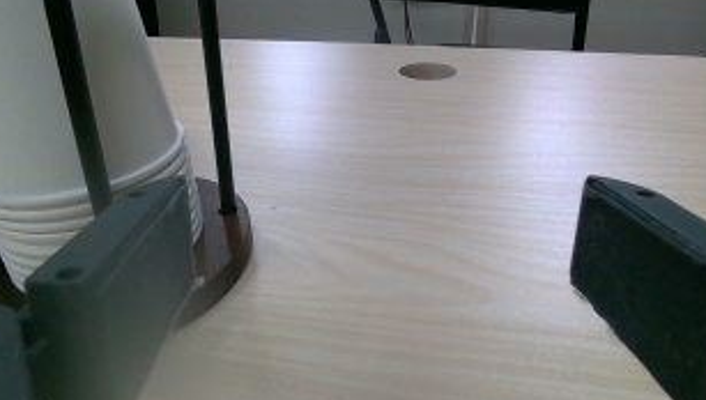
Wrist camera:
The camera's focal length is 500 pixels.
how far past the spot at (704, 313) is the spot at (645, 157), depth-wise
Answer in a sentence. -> It's 21.7 cm deeper.
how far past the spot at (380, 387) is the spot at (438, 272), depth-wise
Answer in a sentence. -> It's 4.6 cm deeper.
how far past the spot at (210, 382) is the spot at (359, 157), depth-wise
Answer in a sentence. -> It's 13.3 cm deeper.
